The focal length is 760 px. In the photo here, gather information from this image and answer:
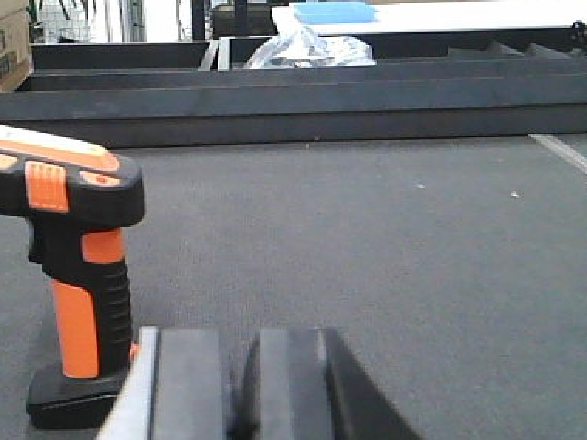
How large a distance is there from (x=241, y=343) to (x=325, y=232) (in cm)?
20.0

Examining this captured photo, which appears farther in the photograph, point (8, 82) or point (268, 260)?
point (8, 82)

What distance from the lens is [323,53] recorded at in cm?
166.0

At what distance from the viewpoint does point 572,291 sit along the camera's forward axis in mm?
616

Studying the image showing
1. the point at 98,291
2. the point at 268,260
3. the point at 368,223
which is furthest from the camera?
the point at 368,223

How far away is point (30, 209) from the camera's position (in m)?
0.400

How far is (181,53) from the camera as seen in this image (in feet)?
5.905

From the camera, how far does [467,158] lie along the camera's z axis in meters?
0.912

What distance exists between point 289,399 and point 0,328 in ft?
1.706

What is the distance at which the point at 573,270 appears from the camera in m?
0.649

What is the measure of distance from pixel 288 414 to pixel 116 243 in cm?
35.5

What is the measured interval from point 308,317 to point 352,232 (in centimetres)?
16.0

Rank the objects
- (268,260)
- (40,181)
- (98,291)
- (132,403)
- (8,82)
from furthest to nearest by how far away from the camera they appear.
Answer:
(8,82) > (268,260) > (98,291) > (40,181) > (132,403)

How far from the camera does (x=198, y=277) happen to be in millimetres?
643

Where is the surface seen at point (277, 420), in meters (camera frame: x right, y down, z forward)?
(-0.002, 0.025, 0.096)

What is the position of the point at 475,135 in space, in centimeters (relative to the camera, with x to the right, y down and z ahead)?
(23.0, -10.9, 99.4)

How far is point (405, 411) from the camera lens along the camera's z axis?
47.9 cm

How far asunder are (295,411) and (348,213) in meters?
0.669

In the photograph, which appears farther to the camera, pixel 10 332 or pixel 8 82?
pixel 8 82

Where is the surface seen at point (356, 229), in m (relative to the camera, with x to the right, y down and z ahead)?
(0.058, 0.009, 0.729)

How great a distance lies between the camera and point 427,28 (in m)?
2.069

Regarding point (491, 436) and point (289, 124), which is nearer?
point (491, 436)

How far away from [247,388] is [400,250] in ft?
1.941
